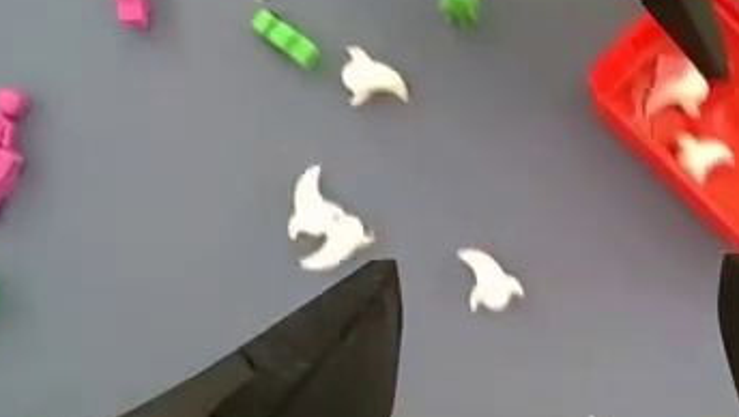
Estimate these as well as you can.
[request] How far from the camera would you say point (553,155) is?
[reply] It's 33.3 centimetres away.
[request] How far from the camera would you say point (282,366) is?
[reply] It's 7.4 centimetres away.
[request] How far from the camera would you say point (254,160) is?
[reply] It's 34.1 centimetres away.
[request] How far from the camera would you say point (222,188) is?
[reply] It's 34.1 centimetres away.
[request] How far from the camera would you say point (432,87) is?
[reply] It's 33.8 centimetres away.
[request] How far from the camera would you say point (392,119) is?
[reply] It's 33.8 centimetres away.
